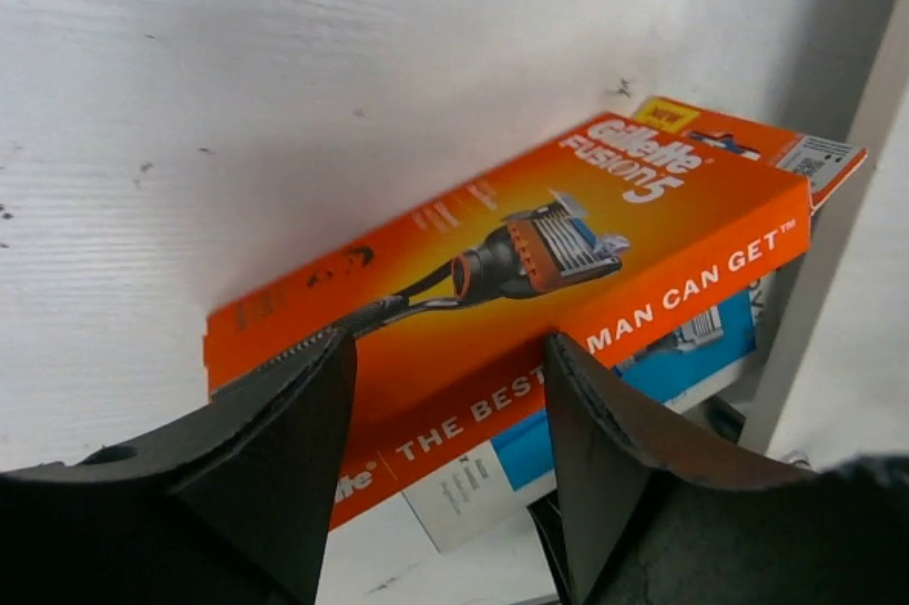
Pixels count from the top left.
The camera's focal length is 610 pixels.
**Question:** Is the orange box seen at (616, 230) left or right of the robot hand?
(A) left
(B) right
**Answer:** B

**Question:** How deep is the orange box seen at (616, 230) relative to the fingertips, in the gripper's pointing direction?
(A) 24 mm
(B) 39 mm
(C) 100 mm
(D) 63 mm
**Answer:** B

